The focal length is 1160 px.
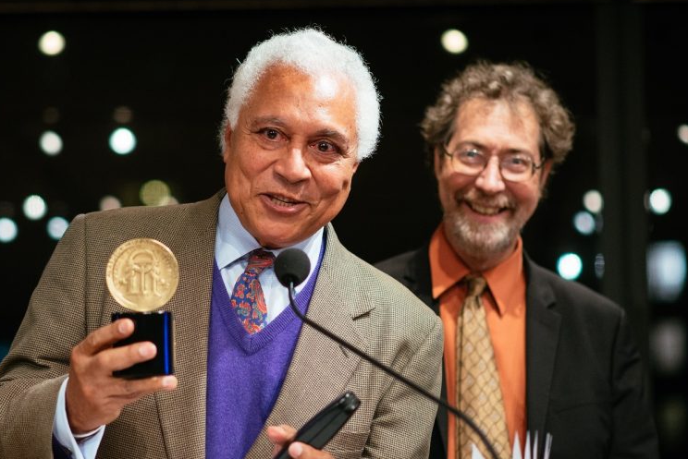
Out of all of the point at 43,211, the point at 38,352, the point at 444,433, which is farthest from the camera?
the point at 43,211

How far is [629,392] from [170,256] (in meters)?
1.92

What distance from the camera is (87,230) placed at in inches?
89.6

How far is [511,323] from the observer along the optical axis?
329 centimetres

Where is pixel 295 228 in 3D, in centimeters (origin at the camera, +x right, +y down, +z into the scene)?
(-10, 0, 230)

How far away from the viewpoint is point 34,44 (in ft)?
14.4

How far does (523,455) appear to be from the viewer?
3.05 meters

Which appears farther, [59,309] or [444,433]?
[444,433]

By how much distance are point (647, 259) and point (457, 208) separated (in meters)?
1.27

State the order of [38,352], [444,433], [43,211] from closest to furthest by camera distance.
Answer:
[38,352]
[444,433]
[43,211]

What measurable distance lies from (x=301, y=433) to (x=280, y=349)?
46 cm

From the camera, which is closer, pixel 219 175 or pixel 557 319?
pixel 557 319

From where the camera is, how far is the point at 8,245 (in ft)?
14.2

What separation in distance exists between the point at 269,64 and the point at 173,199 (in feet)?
6.72

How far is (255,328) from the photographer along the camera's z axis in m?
2.26

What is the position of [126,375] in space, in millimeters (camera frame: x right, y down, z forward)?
(-322, 216, 1707)

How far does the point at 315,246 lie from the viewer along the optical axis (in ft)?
7.94

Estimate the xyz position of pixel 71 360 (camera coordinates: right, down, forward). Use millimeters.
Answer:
(-422, 203, 1783)

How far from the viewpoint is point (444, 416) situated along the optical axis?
307 cm

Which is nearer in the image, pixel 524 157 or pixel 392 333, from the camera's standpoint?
pixel 392 333

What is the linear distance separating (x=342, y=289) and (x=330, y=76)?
430 mm

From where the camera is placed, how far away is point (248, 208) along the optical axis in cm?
230

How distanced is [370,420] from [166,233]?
551 mm
